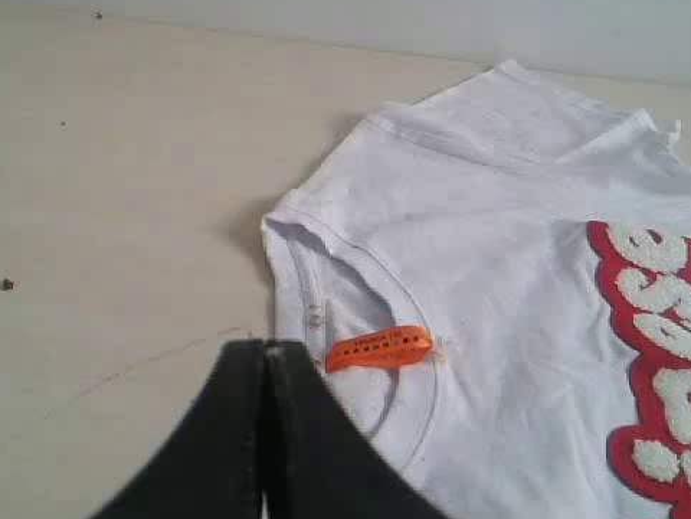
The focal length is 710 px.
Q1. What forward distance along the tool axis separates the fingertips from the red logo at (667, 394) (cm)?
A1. 18.9 cm

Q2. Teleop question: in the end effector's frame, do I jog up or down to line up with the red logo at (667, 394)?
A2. down

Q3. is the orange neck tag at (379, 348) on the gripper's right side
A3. yes

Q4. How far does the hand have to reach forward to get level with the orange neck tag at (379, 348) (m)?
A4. 0.192 m

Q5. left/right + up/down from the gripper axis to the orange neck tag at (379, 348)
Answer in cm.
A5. 5.5 cm to the right; 11.2 cm down

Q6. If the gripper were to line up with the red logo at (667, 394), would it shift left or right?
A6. right

